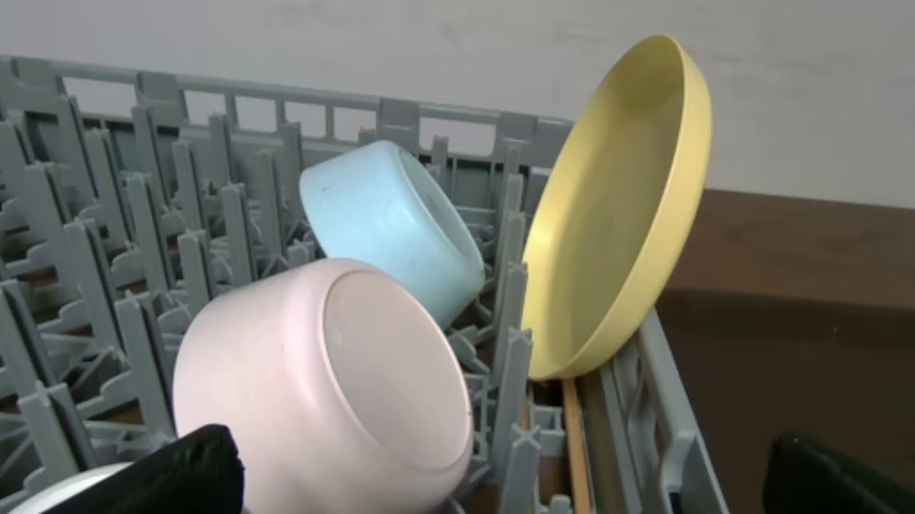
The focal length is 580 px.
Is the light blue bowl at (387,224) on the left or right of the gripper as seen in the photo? left
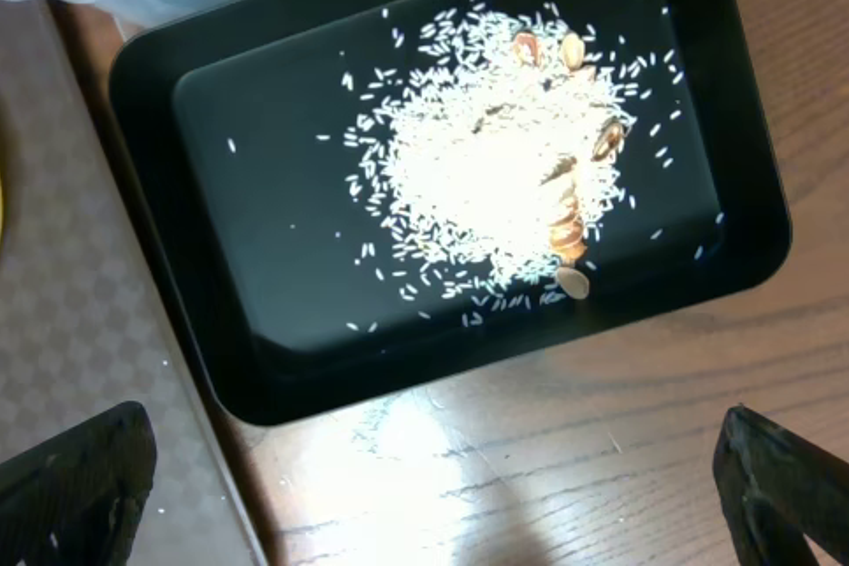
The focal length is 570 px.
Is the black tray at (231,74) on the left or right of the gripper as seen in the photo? left
